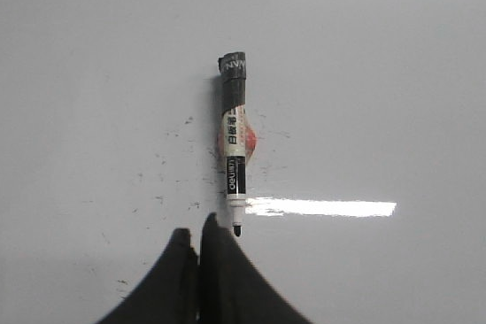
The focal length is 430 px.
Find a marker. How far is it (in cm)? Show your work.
Location: (233, 62)
Endpoints: (223, 144), (245, 144)
Size in the image = 245 - 223 = 22 px
Real size ≈ 1.6 cm
Distance from the camera = focal length · real size / size in the image = 430 · 1.6 / 22 = 31.3 cm
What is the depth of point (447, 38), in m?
0.355
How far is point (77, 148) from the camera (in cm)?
34.8
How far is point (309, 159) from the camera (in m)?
0.343
